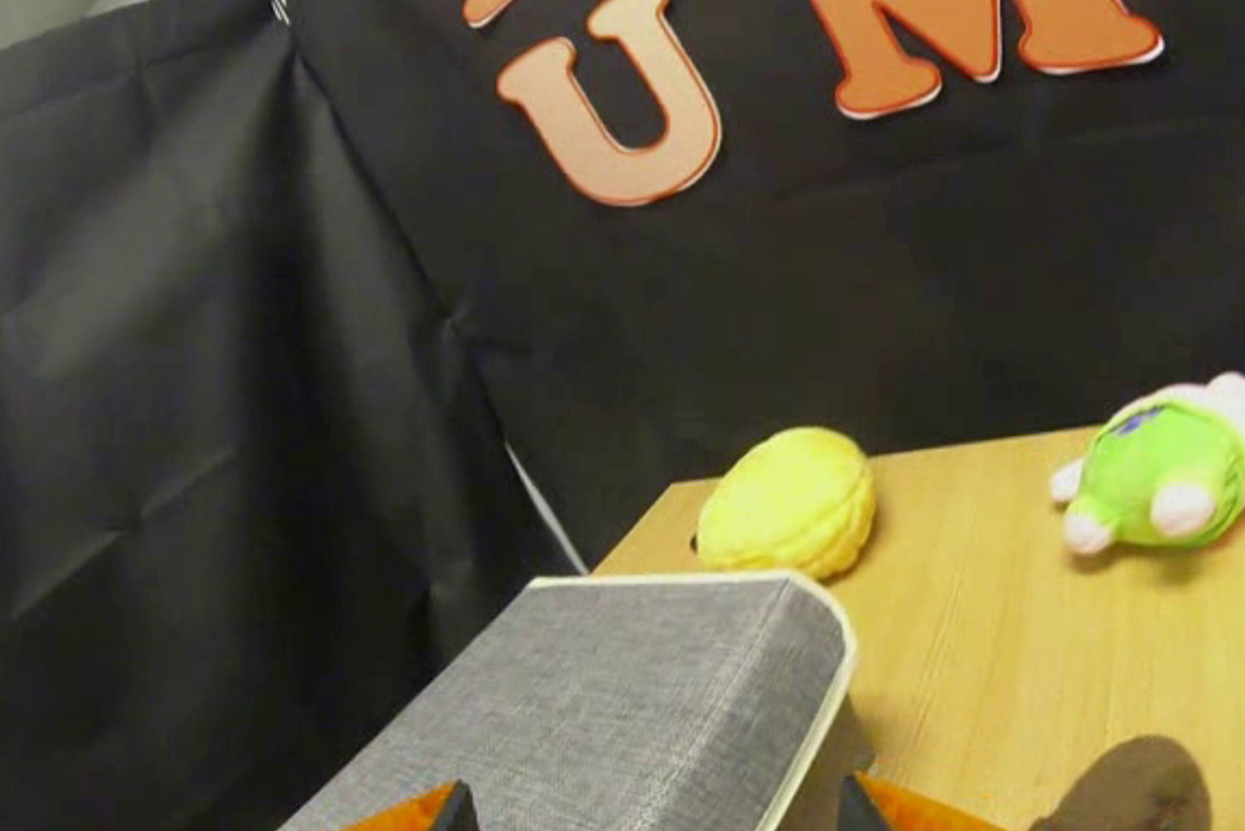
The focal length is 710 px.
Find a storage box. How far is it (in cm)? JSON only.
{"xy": [595, 773], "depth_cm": 24.8}
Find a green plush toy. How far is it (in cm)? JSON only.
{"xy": [1168, 474], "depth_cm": 34.7}
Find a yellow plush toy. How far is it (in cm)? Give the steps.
Position in the image: (788, 504)
Opposite edges: (710, 492), (876, 510)
Span in pixels = sqrt((876 - 710)^2 + (510 - 492)^2) = 167 px
Physical span ≈ 13.9 cm
Depth = focal length * physical span / span in pixels = 710 * 13.9 / 167 = 59.1 cm
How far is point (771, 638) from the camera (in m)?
0.28
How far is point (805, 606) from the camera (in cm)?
30.0
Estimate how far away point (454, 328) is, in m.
1.01
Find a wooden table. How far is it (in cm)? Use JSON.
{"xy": [1092, 665], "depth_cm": 36.2}
